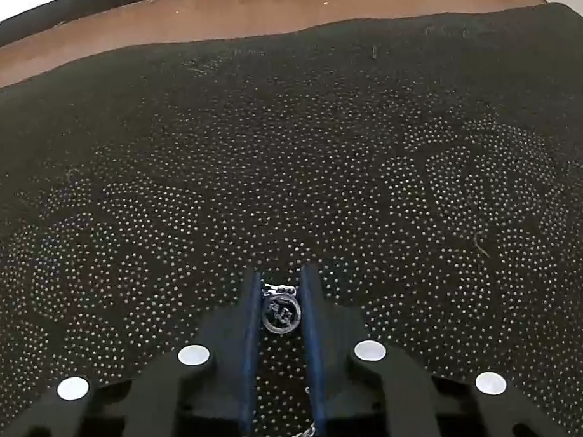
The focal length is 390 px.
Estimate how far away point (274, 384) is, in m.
0.108
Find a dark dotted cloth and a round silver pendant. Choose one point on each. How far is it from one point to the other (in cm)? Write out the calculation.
Dark dotted cloth: pixel (399, 164), depth ~ 15.5 cm
Round silver pendant: pixel (282, 315), depth ~ 11.9 cm
Difference across the image ~ 7.0 cm
Depth difference = 15.5 - 11.9 = 3.6 cm
Straight-line distance = sqrt(difference across the image**2 + depth difference**2) = sqrt(7.0**2 + 3.6**2) = 7.9 cm
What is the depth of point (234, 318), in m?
0.094
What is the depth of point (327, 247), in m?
0.135
